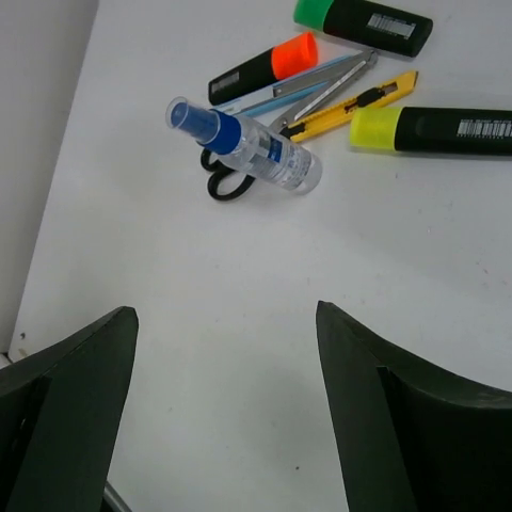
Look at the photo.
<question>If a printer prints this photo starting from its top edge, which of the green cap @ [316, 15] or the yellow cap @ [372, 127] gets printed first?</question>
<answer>The green cap.</answer>
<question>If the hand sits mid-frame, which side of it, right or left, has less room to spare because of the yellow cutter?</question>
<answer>Right.</answer>
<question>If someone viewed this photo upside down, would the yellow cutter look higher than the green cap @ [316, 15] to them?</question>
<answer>Yes.</answer>
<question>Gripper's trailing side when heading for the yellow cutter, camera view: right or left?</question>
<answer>Left.</answer>
